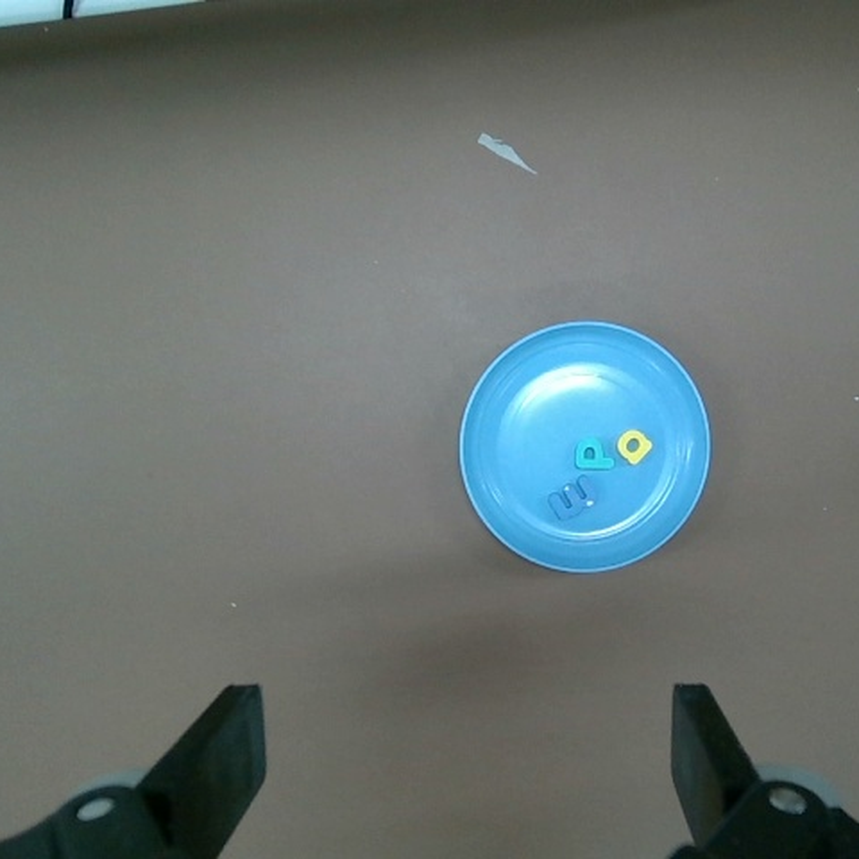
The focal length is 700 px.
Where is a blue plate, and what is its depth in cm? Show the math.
Pixel: (550, 412)
Edge pixels: (460, 447), (709, 447)
Span in the image = 709 − 460 = 249 px
True span ≈ 19.6 cm
Distance = focal length × true span / span in the image = 700 × 19.6 / 249 = 55.1 cm
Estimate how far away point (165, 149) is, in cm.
54.8
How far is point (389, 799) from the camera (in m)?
0.575
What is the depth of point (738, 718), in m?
0.582
